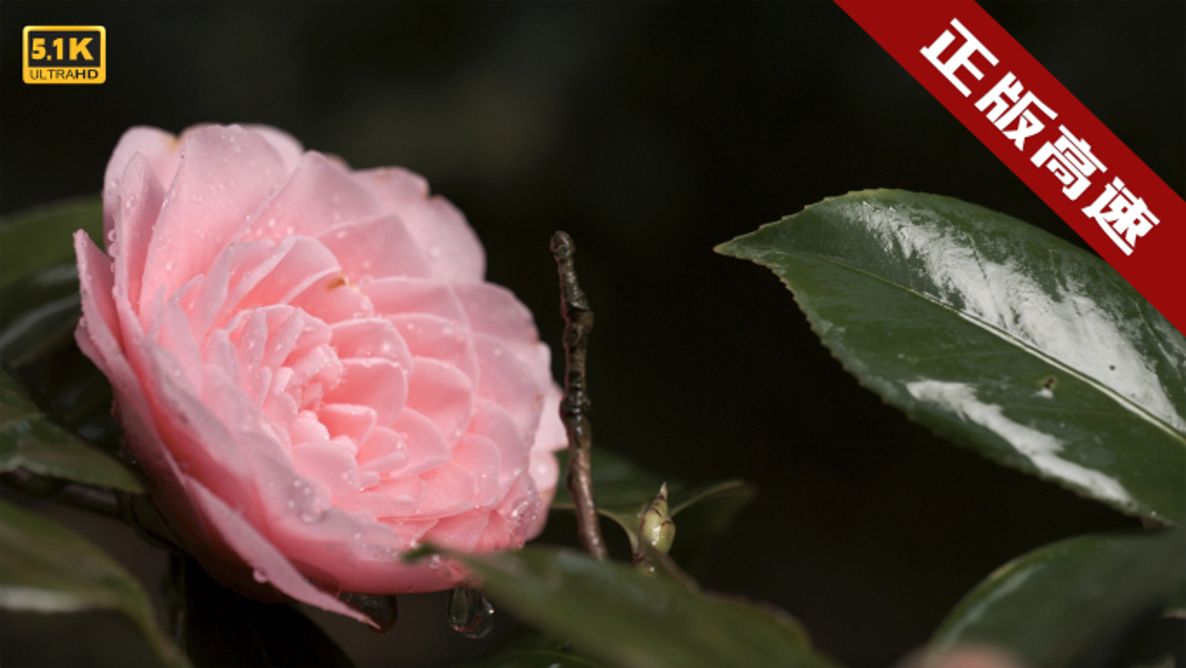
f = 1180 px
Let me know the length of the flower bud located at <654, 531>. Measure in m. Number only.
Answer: 0.013
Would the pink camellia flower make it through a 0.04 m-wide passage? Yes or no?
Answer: no
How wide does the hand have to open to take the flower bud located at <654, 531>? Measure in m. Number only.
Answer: 0.005
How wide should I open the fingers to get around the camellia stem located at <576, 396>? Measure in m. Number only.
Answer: 0.004
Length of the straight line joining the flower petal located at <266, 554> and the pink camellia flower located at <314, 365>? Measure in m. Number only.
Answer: 0.033
